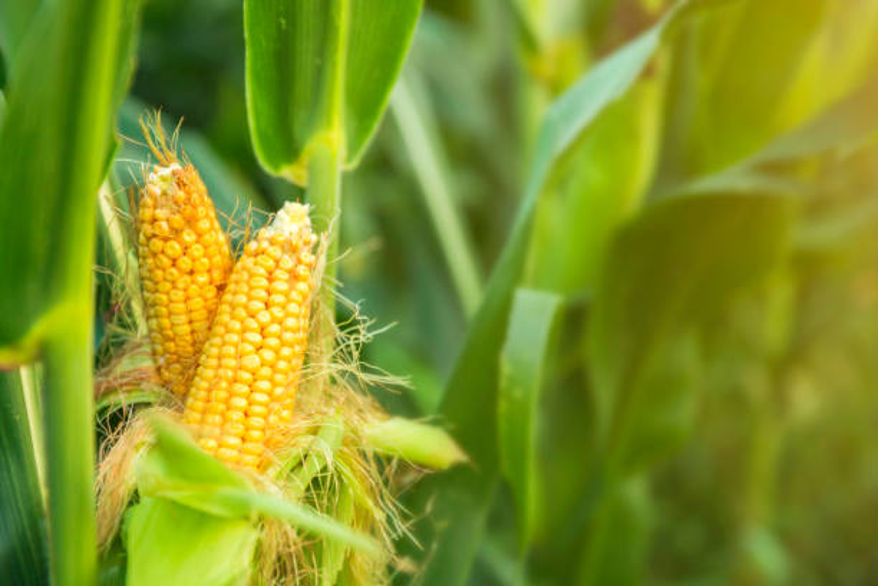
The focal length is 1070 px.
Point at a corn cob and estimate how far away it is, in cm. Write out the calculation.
Location: (256, 345)
Opposite edges: (227, 463), (296, 204)
Span in the image = sqrt((296 - 227)**2 + (463 - 204)**2) = 268 px
Physical span ~ 14.5 cm
Depth = focal length * physical span / span in the image = 1070 * 14.5 / 268 = 57.9 cm
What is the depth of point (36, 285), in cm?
51.2
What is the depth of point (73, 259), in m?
0.511
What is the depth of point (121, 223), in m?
0.651
